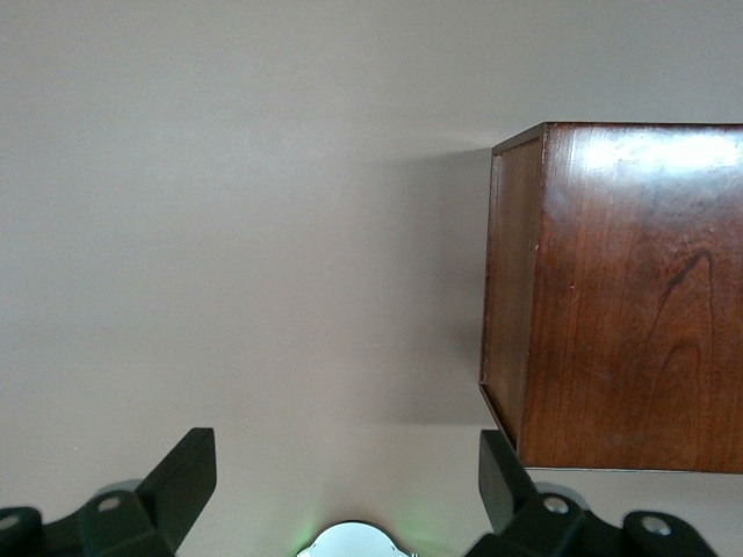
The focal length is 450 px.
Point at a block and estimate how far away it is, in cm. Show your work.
Location: (612, 366)
Edges: (611, 123), (611, 468)
Size in pixels = 468 - 123 = 345 px
Actual size ≈ 34.0 cm
Depth = focal length × actual size / size in pixels = 450 × 34.0 / 345 = 44.3 cm
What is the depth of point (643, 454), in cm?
45.6
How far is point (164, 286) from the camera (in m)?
0.66
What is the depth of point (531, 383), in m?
0.45
